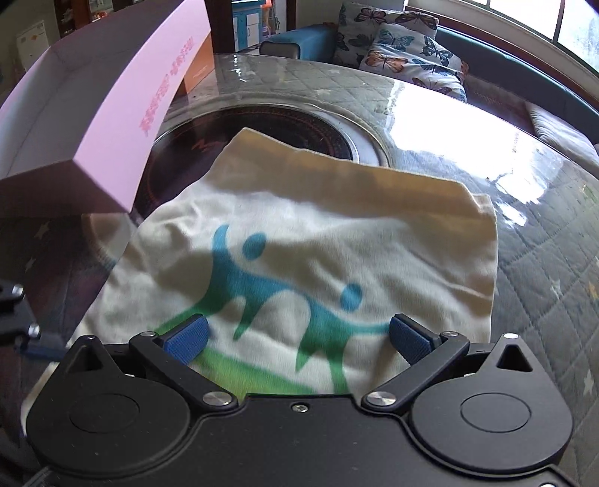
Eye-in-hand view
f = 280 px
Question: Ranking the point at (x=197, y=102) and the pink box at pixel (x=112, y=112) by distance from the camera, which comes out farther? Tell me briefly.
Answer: The point at (x=197, y=102), I'd say.

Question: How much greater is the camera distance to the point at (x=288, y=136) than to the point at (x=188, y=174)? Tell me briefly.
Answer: 3.8 cm.

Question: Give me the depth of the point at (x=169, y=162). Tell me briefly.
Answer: The camera is 25.5 cm from the point at (x=169, y=162).

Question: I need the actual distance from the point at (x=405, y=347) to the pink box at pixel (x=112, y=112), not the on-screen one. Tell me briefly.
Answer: Looks like 24.2 cm.

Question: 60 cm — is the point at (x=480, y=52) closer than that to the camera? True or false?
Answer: False

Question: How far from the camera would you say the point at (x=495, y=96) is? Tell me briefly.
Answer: Estimated at 124.5 cm.

